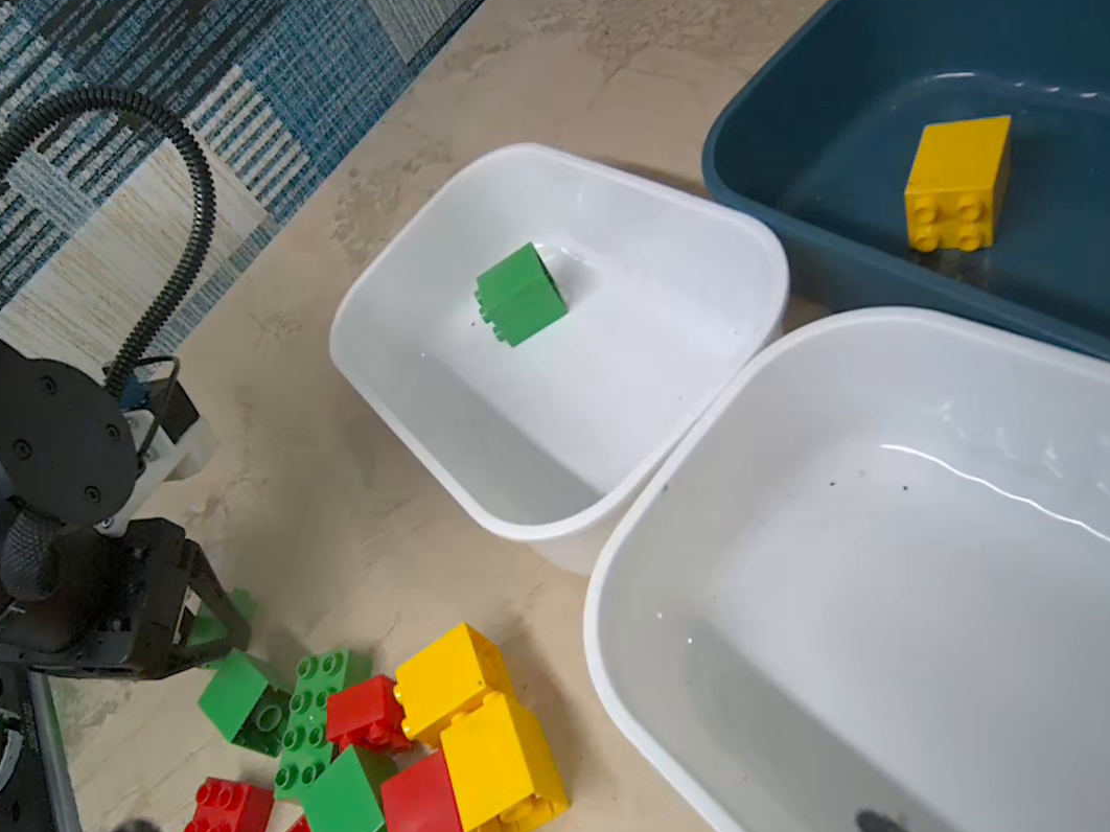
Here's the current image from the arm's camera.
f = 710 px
Input: Was the camera aimed too far right to have the small green brick at 342,802 centred?
Output: Yes.
Input: If the camera image is displayed rotated a half-turn, which side, left or right, would the green lego at 523,305 be on relative to the yellow lego at 954,187?
Output: Right.
Input: Suppose the small green brick at 342,802 stays put and the yellow lego at 954,187 is blown away from it. Would the yellow lego at 954,187 drift to the right in the photo?
Output: Yes.
